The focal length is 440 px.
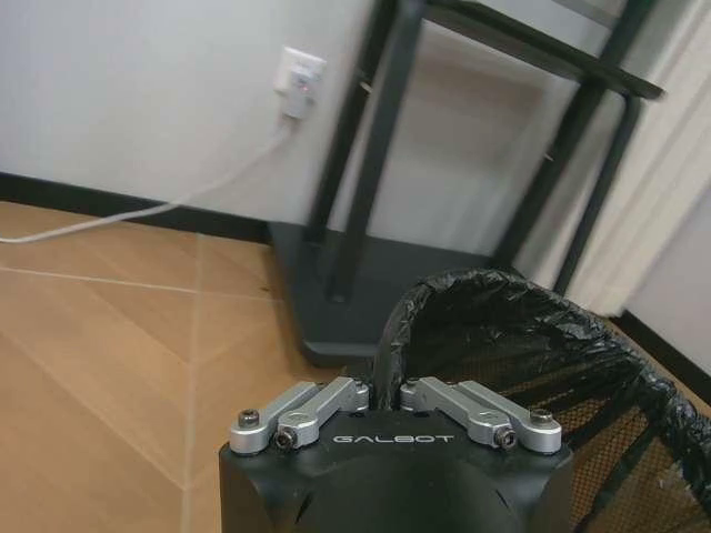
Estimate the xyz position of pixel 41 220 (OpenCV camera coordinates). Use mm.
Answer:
(-612, -104, 846)

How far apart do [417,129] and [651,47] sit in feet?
1.747

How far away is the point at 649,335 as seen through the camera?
4.147 ft

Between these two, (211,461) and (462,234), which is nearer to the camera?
(211,461)

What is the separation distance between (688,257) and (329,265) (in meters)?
1.015

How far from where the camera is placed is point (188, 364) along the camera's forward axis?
668mm

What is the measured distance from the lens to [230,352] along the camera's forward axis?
719 millimetres

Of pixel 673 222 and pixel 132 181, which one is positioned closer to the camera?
pixel 132 181

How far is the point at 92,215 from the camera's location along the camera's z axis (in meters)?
0.910

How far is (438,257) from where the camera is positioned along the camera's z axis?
112.0 cm

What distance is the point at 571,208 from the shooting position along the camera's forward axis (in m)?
1.082

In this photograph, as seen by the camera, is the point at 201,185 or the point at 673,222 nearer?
the point at 201,185

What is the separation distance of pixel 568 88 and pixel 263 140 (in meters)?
0.742

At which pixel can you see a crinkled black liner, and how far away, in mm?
(499, 322), 279 mm

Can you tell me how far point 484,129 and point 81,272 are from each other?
0.916m

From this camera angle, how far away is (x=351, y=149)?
86.4cm

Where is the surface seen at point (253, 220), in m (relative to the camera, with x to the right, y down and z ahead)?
(-0.240, -0.125, 1.025)

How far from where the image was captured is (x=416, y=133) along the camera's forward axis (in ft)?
3.350
